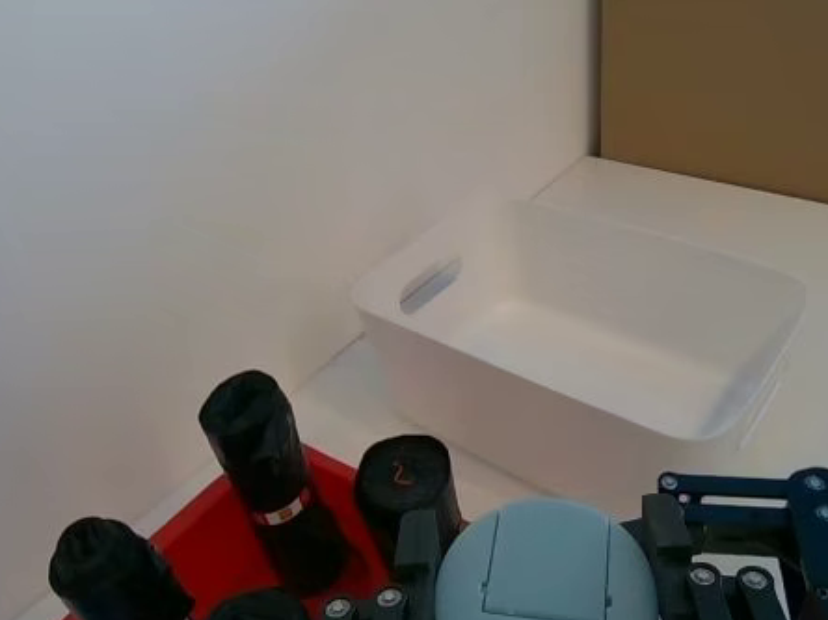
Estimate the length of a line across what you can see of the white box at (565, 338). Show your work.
Physical size ≈ 21.8 cm
Edge pixels: (519, 477), (605, 221)
Apparent size = √((605 − 519)² + (477 − 221)²) = 270 px
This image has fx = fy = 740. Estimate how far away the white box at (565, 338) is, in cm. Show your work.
Depth = focal length × physical size ÷ apparent size = 740 × 21.8 ÷ 270 = 59.7 cm
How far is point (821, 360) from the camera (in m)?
0.628
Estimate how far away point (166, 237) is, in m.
0.491
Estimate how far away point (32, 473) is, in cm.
45.6
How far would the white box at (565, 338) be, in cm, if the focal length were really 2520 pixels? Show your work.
Depth = focal length × physical size ÷ apparent size = 2520 × 21.8 ÷ 270 = 203.5 cm
